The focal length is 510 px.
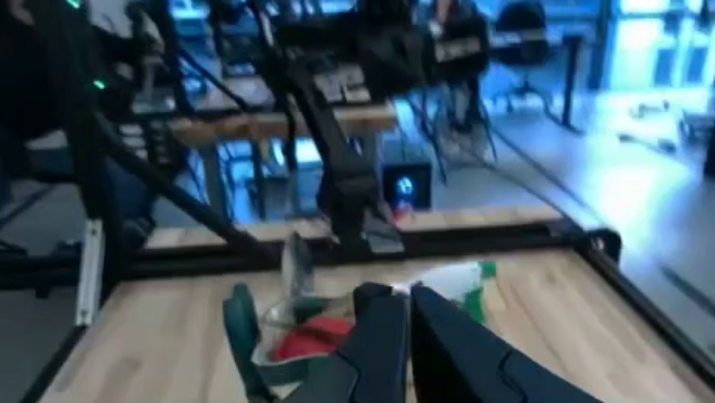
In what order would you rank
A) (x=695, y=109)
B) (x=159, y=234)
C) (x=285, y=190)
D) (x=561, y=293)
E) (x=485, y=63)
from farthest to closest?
1. (x=695, y=109)
2. (x=285, y=190)
3. (x=159, y=234)
4. (x=561, y=293)
5. (x=485, y=63)

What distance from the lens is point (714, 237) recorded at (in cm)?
253.2

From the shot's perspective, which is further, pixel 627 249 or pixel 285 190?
pixel 285 190

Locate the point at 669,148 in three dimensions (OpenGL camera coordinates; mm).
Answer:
(2370, 401, -3802)

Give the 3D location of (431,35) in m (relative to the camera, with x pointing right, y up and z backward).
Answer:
(0.072, 0.161, -0.499)

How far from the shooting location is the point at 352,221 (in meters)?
0.775

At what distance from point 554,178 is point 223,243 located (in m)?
2.971

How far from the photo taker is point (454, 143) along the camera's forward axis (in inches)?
140.48

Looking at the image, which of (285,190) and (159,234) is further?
(285,190)

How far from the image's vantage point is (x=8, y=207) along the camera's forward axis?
3.154 meters

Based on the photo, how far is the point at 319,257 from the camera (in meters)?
0.789

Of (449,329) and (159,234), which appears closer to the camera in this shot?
(449,329)

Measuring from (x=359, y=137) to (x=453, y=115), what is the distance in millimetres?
2060

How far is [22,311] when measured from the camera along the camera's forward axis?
7.346 ft

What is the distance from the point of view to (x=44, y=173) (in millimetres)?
2006

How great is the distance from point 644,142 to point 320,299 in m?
4.251

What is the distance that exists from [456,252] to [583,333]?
9.52 inches

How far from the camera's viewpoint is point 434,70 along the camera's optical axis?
1.673 feet

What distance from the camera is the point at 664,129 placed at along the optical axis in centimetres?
410.5

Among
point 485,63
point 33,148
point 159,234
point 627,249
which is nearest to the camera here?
point 485,63

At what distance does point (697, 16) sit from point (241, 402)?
5.231 meters

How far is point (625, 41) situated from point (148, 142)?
4.429 m

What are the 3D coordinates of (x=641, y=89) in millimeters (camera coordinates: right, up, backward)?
(2654, 1045, -4710)
